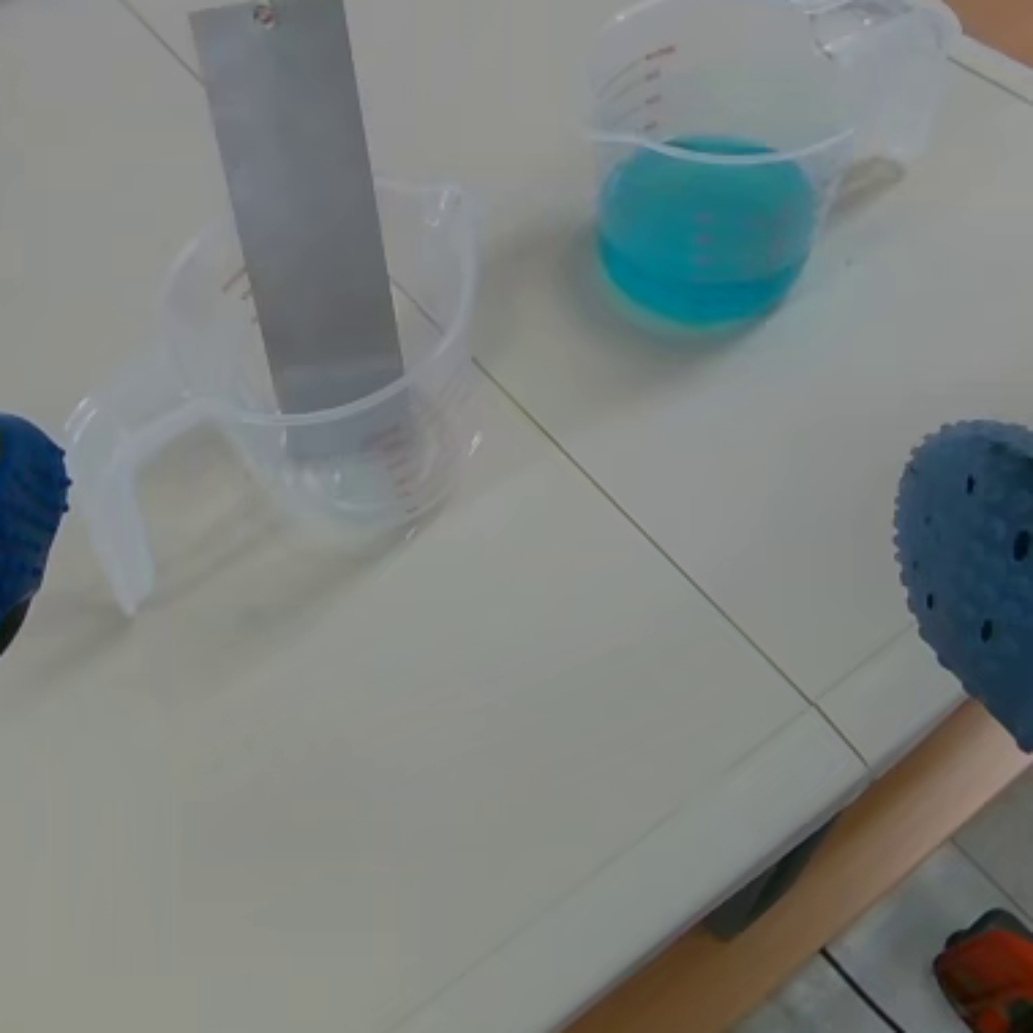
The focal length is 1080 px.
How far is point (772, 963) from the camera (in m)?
0.444
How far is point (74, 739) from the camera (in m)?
0.323
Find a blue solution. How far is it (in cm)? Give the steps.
Pixel: (704, 243)
Edges: (602, 234), (811, 247)
Span in pixels = √((811 - 602)² + (247 - 234)²) = 209 px
Real span ≈ 7.2 cm
Depth = focal length · real span / span in pixels = 1080 · 7.2 / 209 = 37.2 cm
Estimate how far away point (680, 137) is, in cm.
41.3
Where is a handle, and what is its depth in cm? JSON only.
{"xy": [121, 423], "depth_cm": 31.0}
